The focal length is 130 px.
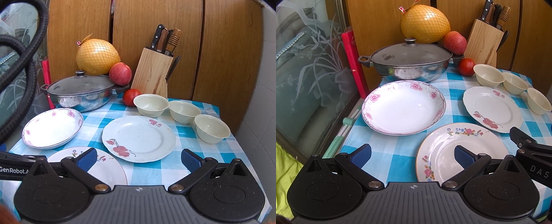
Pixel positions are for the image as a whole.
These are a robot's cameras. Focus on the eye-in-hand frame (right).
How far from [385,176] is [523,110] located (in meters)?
0.420

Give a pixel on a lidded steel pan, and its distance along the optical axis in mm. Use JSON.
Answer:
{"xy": [408, 62], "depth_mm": 311}

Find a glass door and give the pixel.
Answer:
(301, 77)

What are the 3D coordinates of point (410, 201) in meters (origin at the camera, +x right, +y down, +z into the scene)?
(-0.001, 0.037, 0.048)

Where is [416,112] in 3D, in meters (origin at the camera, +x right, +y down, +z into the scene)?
(0.007, -0.010, 0.294)

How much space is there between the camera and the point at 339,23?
1.698 feet

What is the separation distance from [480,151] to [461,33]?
45.2 centimetres

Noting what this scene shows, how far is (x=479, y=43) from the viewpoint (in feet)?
1.198

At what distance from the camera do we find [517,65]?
43.4 cm

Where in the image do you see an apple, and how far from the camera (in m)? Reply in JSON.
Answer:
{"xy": [454, 43], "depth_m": 0.343}

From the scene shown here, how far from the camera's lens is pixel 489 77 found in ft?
1.273

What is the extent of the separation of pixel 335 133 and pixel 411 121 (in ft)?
1.934

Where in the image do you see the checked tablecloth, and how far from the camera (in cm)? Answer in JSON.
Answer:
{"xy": [455, 82], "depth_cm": 39.3}

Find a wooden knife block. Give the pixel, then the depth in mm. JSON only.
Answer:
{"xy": [483, 45], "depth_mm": 360}

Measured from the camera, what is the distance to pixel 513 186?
0.044m

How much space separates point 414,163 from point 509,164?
0.159 m

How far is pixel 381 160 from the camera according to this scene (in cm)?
21.4

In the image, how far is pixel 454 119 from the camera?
0.281m

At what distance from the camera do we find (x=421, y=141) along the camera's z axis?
242 millimetres

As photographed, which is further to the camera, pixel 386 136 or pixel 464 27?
pixel 464 27

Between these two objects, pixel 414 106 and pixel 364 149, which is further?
pixel 414 106

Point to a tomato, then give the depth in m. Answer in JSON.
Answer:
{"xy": [466, 66], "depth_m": 0.393}
